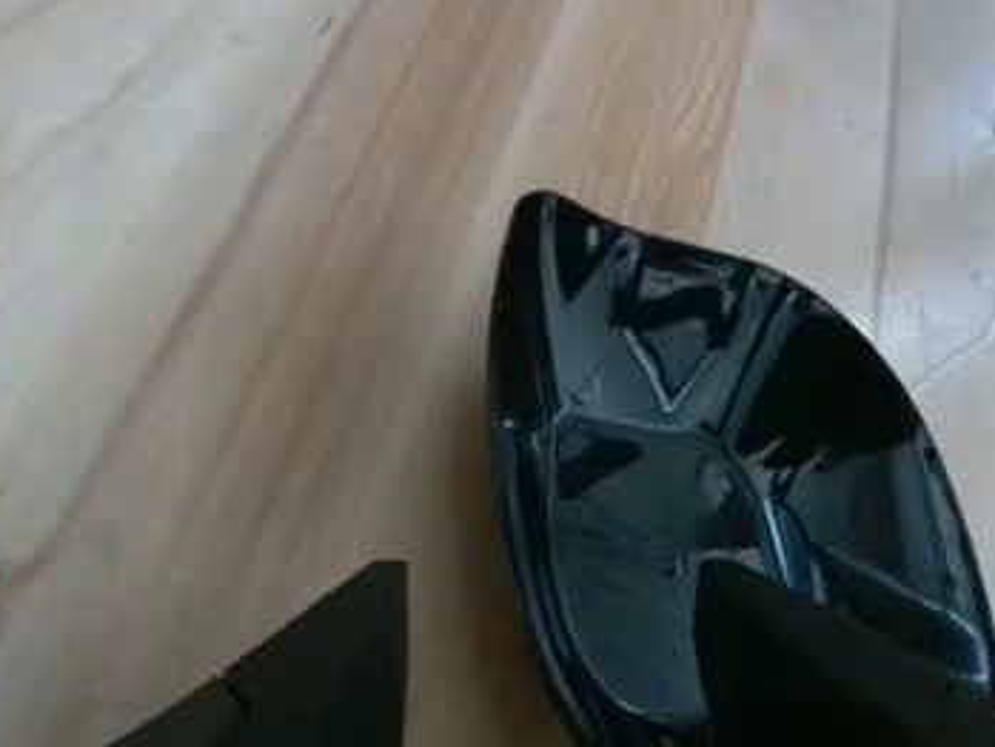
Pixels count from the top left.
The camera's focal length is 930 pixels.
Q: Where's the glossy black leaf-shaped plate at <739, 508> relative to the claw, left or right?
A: right
